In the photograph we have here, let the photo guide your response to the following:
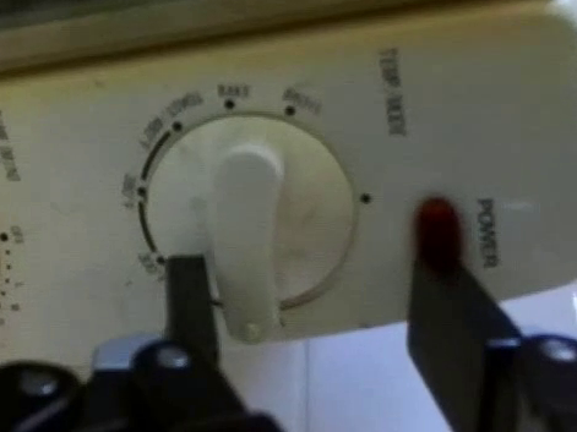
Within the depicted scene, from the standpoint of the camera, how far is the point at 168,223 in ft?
0.56

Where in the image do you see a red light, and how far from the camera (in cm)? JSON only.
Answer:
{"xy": [437, 229], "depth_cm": 16.8}

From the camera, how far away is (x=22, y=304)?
18.2 centimetres

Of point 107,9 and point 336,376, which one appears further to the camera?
point 336,376

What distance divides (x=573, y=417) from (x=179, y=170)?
8.4cm

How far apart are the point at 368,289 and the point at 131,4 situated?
0.07 metres

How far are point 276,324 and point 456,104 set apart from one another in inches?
2.07

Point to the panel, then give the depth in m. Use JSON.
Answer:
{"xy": [80, 222], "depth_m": 0.174}

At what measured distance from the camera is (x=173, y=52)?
0.17 metres

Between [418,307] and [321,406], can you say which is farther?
[321,406]

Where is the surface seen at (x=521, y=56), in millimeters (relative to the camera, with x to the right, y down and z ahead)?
(39, -27, 160)

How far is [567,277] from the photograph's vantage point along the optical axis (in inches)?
6.89

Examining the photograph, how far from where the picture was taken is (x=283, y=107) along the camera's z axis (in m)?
0.16

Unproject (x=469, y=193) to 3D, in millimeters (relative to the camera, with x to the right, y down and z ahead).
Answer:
(32, -4, 168)

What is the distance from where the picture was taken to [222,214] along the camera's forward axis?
0.533 feet

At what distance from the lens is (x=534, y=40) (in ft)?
0.52

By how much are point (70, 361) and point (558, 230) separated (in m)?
0.10

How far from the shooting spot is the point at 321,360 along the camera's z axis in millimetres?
377

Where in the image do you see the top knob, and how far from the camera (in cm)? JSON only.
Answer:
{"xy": [248, 222], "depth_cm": 16.2}
